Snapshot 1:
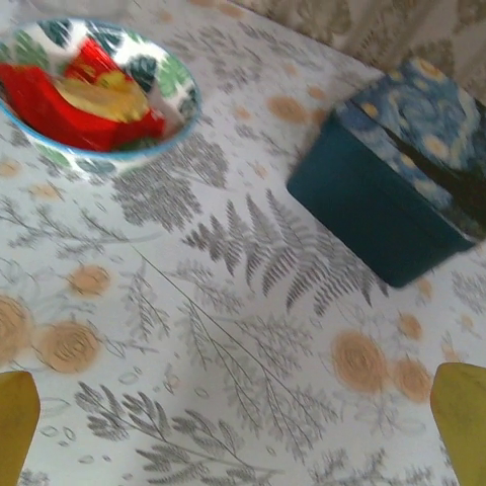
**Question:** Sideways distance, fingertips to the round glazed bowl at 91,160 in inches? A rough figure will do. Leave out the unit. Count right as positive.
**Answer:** -3

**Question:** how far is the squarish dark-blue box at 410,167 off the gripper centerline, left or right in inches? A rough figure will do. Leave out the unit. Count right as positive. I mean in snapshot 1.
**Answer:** 5

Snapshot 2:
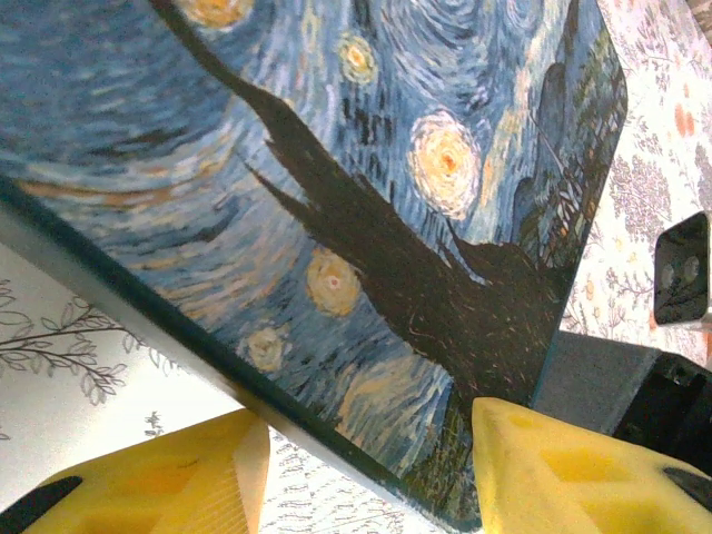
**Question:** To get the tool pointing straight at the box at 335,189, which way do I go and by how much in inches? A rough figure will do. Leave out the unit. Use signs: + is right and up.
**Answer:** (0, 2)

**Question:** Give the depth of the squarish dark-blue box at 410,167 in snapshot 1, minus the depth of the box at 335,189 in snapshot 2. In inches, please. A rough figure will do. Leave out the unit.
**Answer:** 7

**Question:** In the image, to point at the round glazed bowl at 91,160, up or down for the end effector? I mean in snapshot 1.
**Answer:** up

